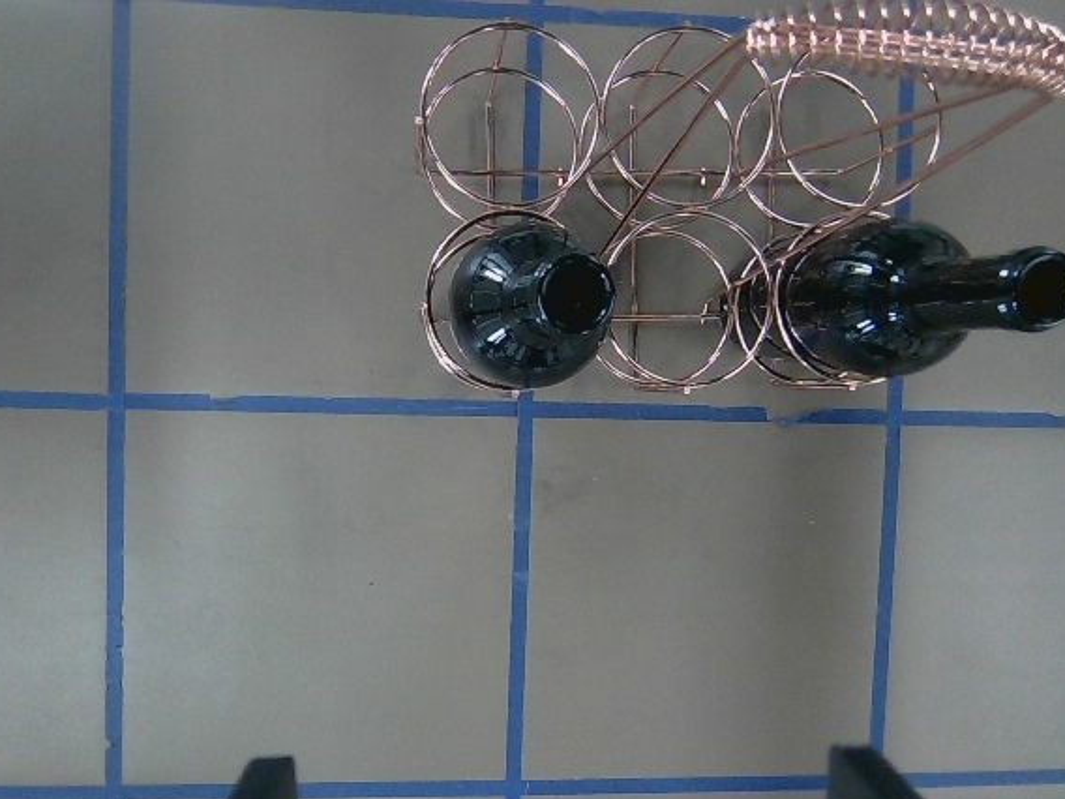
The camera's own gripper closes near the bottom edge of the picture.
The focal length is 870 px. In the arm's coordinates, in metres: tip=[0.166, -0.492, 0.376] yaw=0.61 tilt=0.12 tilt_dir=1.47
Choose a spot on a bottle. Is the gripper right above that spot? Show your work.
Bottle: pixel (531, 299)
Where the gripper would land: (467, 542)
Offset right in the picture ≈ 0.012 m
Offset up in the picture ≈ 0.108 m
Picture right, in the arm's axes = (cos(yaw), sin(yaw)) = (cos(0.61), sin(0.61)) = (0.820, 0.573)
Picture up, in the arm's axes = (-sin(yaw), cos(yaw)) = (-0.573, 0.820)
Move = offset right × picture right + offset up × picture up = 0.012 × (0.820, 0.573) + 0.108 × (-0.573, 0.820) = (-0.052, 0.095) m
Target = tip + move = (0.166, -0.492) + (-0.052, 0.095) = (0.114, -0.397) m
Length of the move = √((-0.052)² + 0.095²) = 0.108 m
Lined up (within 0.02 m)? 0.108 ≥ 0.02, so no
